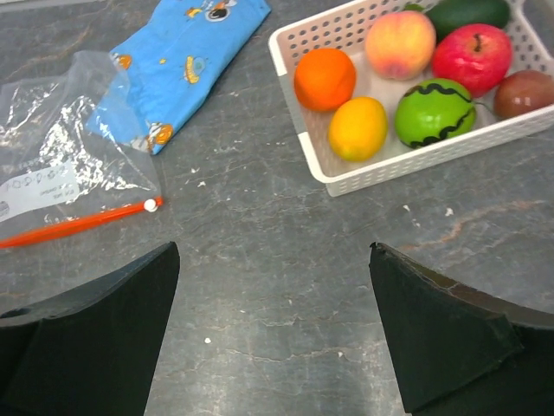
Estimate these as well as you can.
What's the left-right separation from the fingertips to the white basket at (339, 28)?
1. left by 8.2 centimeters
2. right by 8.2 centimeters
2.
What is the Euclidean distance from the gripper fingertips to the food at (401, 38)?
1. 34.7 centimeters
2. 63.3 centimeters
1.
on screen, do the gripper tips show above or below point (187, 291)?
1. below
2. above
2.
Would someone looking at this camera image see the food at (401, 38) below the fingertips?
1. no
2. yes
1.
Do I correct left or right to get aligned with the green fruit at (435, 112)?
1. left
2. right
2.
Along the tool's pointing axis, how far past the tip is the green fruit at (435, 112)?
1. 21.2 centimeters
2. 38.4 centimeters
1.
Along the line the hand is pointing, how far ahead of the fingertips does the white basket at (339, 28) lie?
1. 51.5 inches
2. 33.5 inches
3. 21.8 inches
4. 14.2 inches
4.
